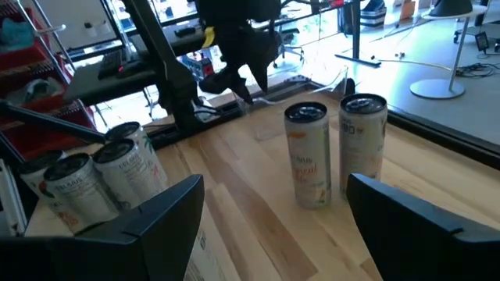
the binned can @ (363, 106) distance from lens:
31.2 centimeters
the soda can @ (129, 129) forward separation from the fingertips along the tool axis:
26.6 centimeters
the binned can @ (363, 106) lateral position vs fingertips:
Right 12.3 centimeters
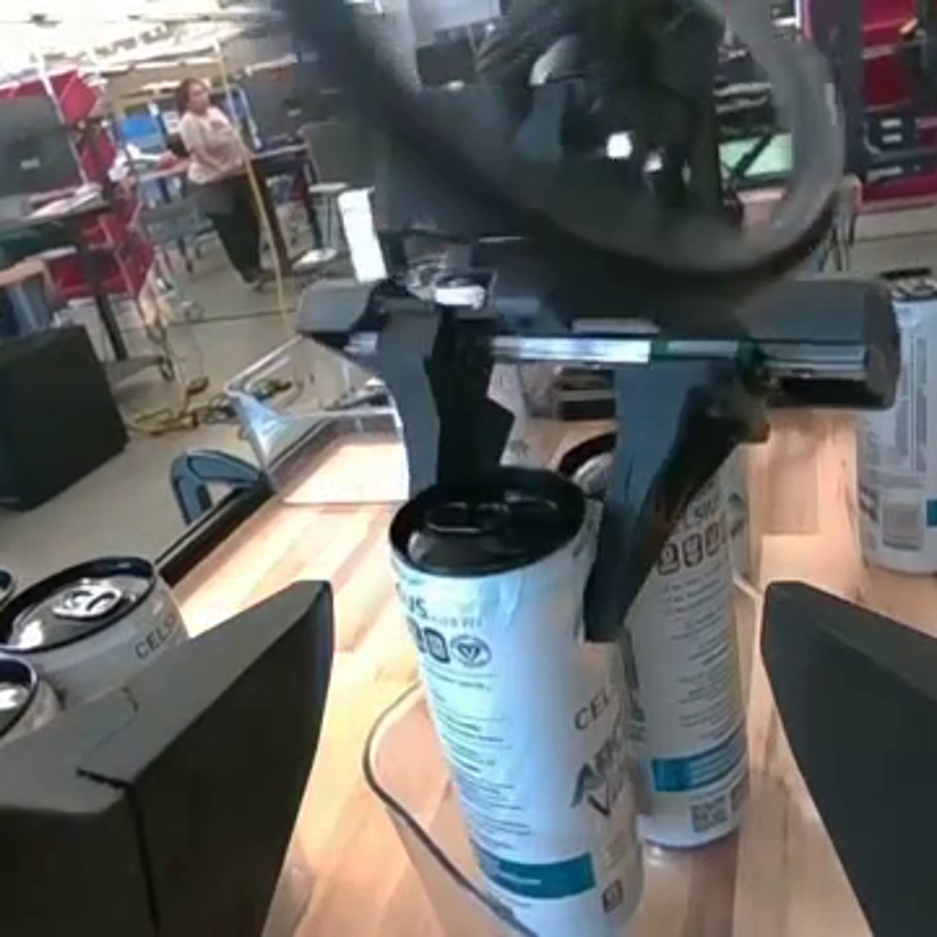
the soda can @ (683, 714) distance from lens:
29.4 centimeters
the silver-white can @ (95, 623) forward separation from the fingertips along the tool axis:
13.3 centimeters
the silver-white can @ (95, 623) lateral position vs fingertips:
Left 13.2 centimeters
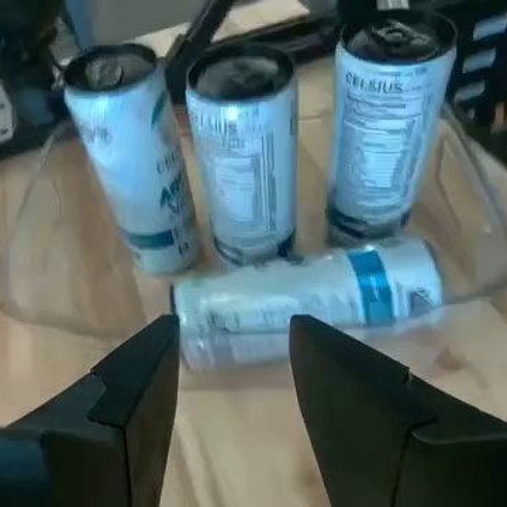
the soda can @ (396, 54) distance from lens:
21.5 centimeters
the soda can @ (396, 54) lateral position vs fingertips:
Right 8.2 centimeters
